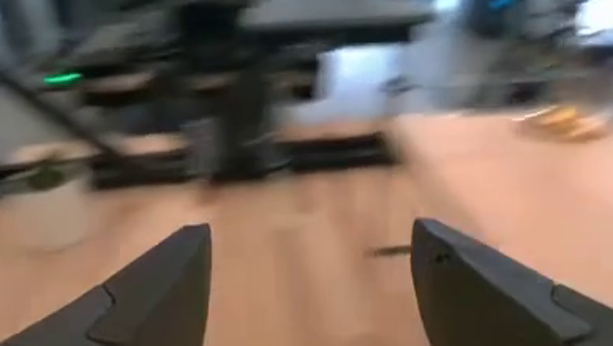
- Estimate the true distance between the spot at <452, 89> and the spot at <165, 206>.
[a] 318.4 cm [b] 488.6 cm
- a
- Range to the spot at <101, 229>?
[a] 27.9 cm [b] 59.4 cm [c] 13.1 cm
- b
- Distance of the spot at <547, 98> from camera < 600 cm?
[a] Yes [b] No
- a
